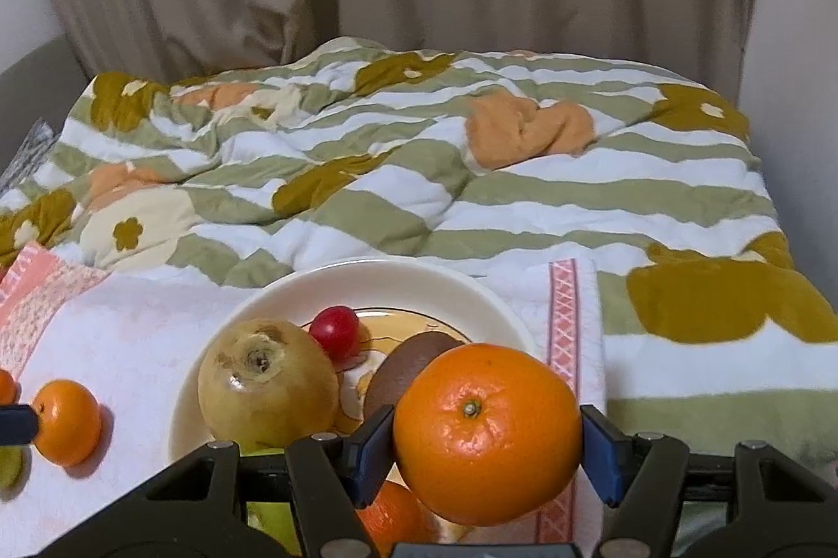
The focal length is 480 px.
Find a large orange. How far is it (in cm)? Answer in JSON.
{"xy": [485, 428], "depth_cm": 11.2}
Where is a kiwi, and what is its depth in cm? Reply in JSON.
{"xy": [418, 350], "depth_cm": 21.8}
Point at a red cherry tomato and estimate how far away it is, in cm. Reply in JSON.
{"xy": [336, 327], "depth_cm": 25.2}
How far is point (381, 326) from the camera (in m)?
0.274
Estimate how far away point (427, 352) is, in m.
0.216
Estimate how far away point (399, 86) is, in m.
0.947
